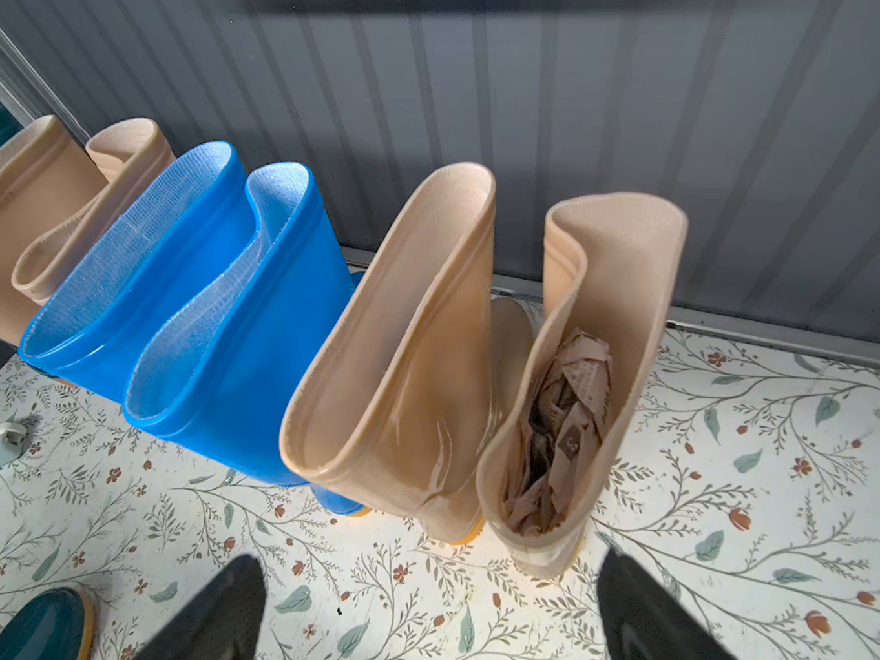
<question>Ignoring left-right and up-down, how far ahead of the fingers along the approach axis is the back-corner beige boot at (x=398, y=406)? Answer in a sentence.</question>
<answer>The along-axis distance from the fingertips to the back-corner beige boot at (x=398, y=406) works out to 9.2cm.</answer>
<question>Please say whether the back-corner beige boot at (x=398, y=406) lies to the right of the robot's hand. Reply YES or NO.</question>
<answer>NO</answer>
